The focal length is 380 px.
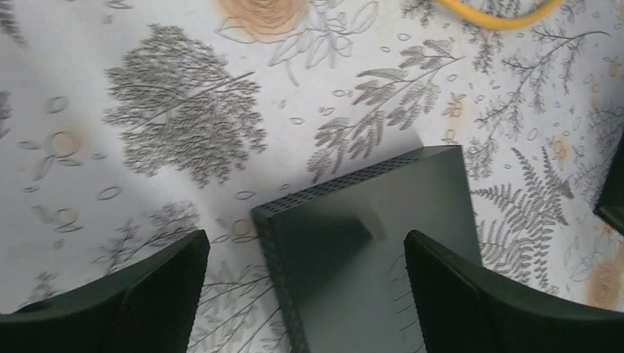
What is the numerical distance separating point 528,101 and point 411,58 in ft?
0.30

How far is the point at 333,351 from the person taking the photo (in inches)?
6.11

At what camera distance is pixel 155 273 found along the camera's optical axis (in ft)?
0.32

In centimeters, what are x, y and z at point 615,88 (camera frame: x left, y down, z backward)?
(-21.8, -6.3, -27.0)

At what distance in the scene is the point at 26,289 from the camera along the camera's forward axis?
0.428 feet

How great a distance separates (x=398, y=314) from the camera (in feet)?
0.55

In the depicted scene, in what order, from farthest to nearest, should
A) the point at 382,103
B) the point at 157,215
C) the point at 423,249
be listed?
1. the point at 382,103
2. the point at 157,215
3. the point at 423,249

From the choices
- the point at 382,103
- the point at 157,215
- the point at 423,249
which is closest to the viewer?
the point at 423,249

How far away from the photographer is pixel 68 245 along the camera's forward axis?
13.5 cm

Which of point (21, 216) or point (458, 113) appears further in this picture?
point (458, 113)

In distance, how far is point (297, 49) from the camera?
16.8cm

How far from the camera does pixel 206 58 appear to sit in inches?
5.98

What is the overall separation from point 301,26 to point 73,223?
120mm

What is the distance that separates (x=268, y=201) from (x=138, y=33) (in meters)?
0.08

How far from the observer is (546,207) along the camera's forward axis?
0.25 metres

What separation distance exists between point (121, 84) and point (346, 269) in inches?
4.40

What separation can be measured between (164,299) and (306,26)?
12.6 cm

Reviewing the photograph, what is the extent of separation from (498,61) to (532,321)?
19.5 cm

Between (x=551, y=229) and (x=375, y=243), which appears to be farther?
(x=551, y=229)

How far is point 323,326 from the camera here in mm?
153

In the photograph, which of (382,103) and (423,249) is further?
(382,103)

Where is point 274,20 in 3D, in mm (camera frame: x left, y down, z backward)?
(16, -66, -163)

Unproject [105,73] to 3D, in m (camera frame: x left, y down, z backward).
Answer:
(0.074, -0.037, -0.137)
